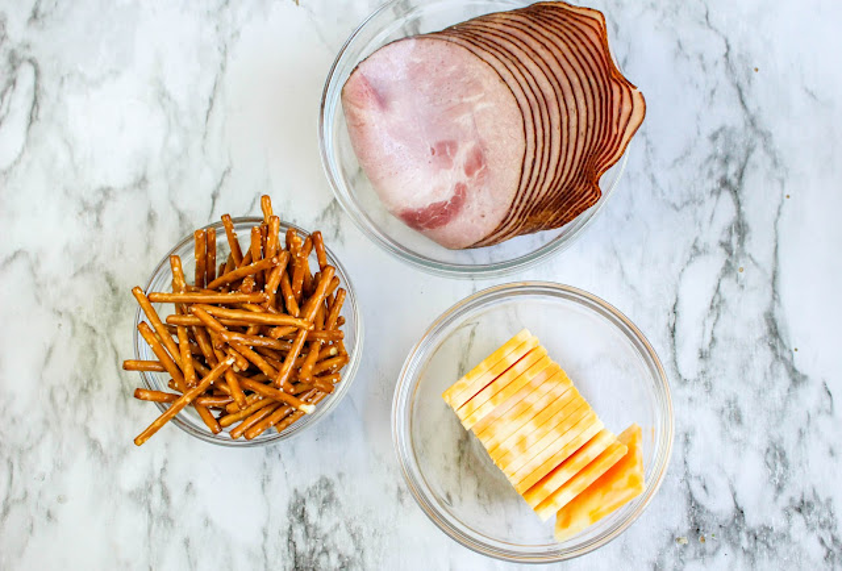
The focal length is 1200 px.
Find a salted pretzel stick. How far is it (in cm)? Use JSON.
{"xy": [303, 333], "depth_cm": 50.0}
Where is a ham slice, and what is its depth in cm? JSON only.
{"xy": [437, 137], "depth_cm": 53.4}
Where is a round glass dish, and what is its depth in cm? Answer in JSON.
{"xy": [461, 453], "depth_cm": 57.6}
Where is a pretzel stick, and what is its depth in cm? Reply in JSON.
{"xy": [255, 317], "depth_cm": 49.7}
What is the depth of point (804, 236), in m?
0.586
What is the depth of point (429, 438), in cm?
57.7
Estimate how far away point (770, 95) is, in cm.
58.8
